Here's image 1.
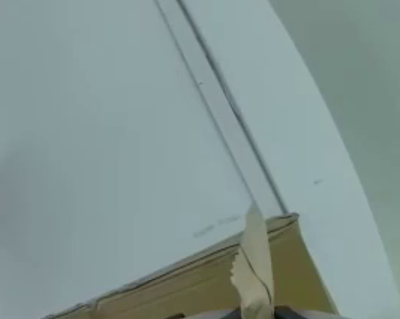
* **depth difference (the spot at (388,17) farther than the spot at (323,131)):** 9cm
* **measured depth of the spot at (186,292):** 23cm
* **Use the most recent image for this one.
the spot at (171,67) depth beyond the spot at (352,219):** 8cm
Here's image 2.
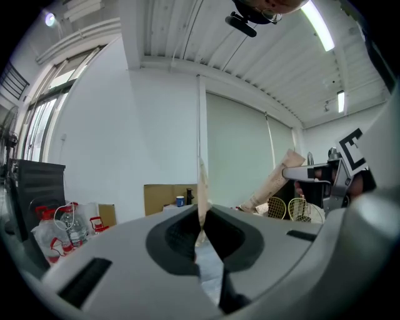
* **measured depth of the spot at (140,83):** 95cm
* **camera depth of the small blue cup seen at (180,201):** 83cm
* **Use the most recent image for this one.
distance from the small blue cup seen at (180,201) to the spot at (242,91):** 216cm
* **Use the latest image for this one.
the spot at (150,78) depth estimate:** 100cm
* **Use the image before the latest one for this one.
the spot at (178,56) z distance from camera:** 27cm
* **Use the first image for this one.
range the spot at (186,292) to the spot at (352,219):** 20cm
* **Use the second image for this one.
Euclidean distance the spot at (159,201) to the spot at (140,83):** 154cm
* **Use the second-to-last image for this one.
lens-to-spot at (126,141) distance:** 28cm
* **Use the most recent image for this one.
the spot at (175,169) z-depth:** 100cm
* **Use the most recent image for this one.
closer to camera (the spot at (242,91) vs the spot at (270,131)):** the spot at (242,91)
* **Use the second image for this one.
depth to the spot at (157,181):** 93cm
